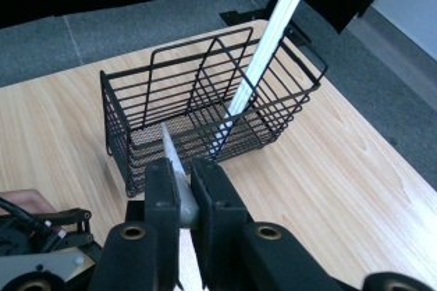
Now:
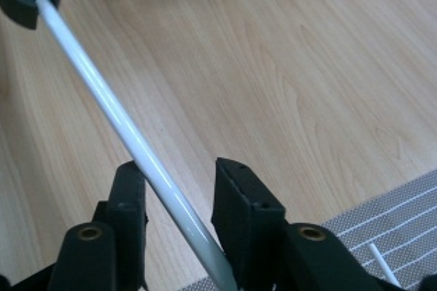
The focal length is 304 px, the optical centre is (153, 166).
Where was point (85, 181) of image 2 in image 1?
out of view
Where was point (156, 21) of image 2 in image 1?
hidden
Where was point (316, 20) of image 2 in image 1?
[295, 208]
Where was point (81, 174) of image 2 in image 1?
out of view
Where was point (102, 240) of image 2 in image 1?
on the gripper
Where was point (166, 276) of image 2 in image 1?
out of view
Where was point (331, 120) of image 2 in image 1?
out of view
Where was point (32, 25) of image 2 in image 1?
moved
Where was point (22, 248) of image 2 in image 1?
out of view
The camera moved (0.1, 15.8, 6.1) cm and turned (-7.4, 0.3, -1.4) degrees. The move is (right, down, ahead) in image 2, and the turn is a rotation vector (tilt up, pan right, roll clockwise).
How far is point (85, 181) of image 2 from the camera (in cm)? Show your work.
Match in image 1: out of view, so can't triangulate
Estimated depth ≈ 22.7 cm
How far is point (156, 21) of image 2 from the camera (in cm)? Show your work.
Match in image 1: hidden, so can't triangulate
Estimated depth ≈ 29.1 cm
